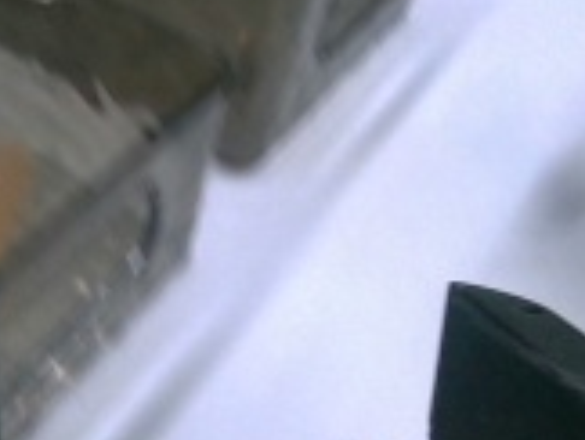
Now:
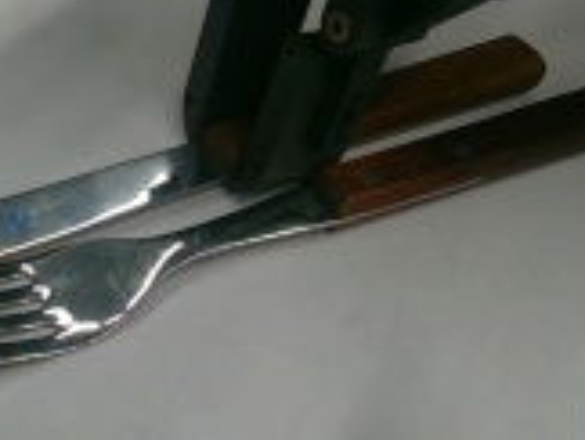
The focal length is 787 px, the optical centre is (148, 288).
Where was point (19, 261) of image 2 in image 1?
out of view
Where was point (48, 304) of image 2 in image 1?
out of view
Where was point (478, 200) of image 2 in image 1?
out of view
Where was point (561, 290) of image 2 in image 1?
out of view
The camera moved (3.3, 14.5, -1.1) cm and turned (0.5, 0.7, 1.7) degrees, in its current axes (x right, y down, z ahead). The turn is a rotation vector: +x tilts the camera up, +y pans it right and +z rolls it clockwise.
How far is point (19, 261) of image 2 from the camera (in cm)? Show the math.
Match in image 1: out of view, so can't triangulate
Depth by eye ≈ 16.2 cm
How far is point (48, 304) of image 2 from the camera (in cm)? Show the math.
Match in image 1: out of view, so can't triangulate
Depth by eye ≈ 15.7 cm
